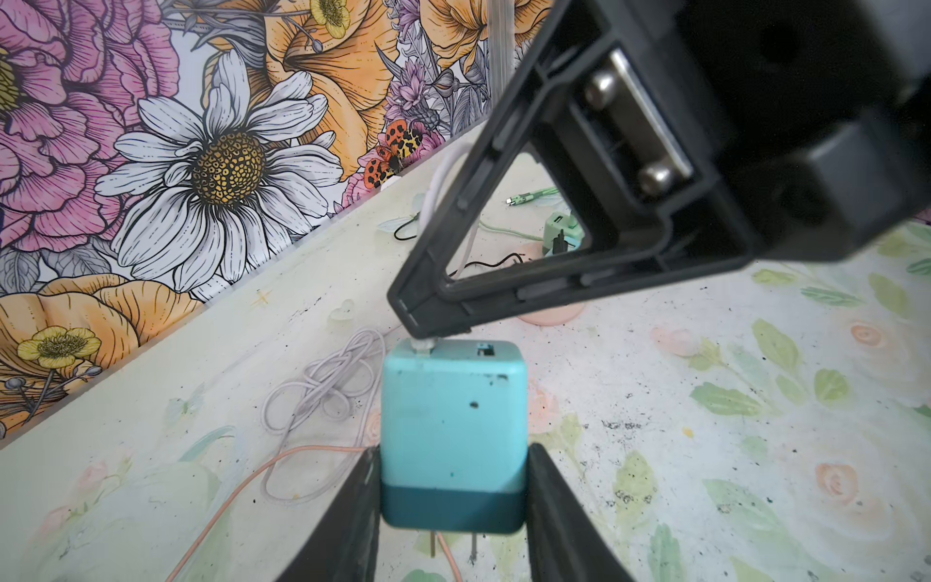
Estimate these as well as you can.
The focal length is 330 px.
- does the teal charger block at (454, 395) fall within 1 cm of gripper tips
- no
